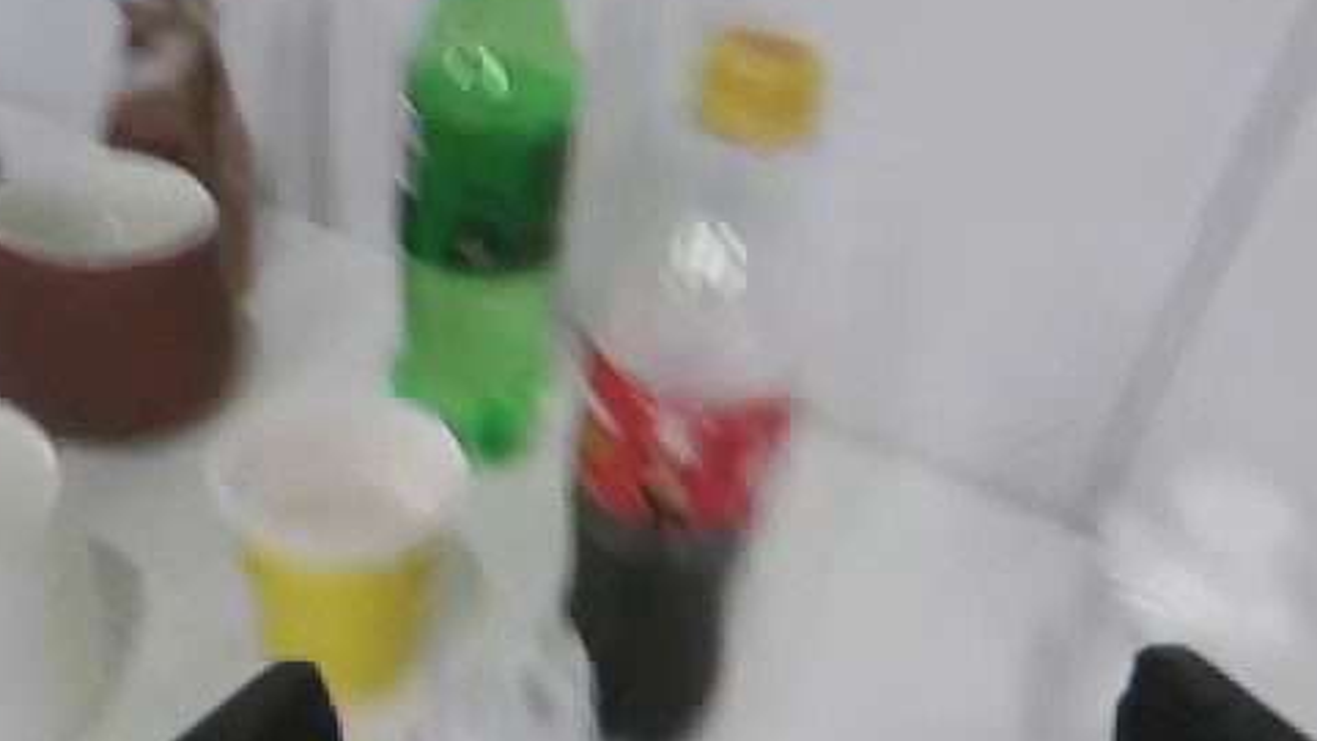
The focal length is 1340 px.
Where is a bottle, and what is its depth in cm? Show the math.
Pixel: (492, 78)
Endpoints: (405, 156), (567, 170)
Apparent size = sqrt((567 - 405)^2 + (170 - 156)^2) = 163 px
Physical size: about 5.5 cm
Depth = focal length * physical size / apparent size = 1340 * 5.5 / 163 = 45.2 cm
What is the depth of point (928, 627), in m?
0.474
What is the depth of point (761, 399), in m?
0.348
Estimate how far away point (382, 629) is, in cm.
41.1
